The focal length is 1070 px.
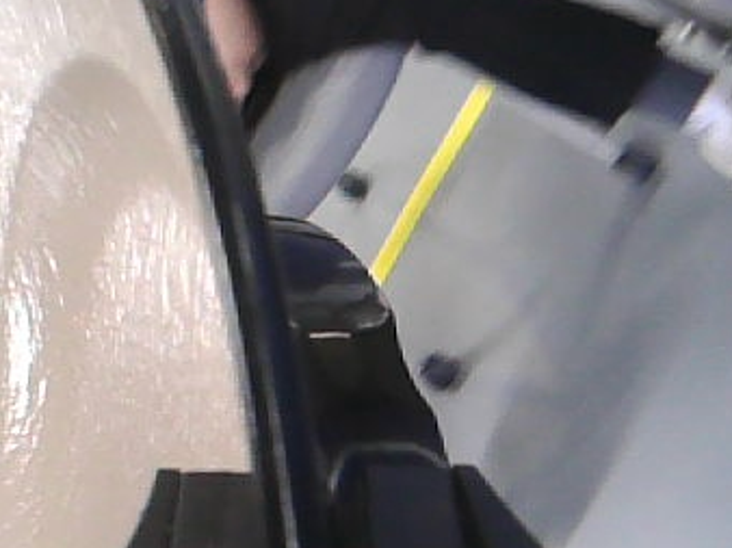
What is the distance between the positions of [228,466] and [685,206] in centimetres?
141.8

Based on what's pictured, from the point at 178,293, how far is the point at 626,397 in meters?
1.364

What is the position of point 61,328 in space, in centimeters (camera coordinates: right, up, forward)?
(-6.0, -1.1, 20.9)

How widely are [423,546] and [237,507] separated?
0.057 ft

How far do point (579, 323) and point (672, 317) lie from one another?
0.160m

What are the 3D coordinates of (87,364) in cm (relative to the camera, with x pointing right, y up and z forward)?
(-5.3, -1.7, 20.0)

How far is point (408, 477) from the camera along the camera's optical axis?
10.4 centimetres

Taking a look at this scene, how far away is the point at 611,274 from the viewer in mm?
1553

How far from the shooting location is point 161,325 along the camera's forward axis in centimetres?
17.2

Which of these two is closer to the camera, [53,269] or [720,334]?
[53,269]

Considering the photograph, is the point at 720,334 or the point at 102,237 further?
the point at 720,334

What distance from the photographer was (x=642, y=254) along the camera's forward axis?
1522 mm

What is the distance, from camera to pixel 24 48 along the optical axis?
0.199 metres

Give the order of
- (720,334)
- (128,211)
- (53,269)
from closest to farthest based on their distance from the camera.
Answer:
1. (128,211)
2. (53,269)
3. (720,334)

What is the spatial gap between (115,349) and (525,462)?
1465 mm

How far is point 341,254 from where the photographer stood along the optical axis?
15.3cm

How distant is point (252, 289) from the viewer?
10.3cm

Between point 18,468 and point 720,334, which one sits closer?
point 18,468

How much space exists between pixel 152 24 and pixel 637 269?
1.463 meters

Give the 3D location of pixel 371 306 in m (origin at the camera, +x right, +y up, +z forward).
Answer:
(0.001, -0.004, 0.146)

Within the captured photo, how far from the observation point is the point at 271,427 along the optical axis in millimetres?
98

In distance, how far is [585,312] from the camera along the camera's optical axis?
1570mm

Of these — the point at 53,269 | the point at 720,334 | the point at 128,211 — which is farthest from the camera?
the point at 720,334
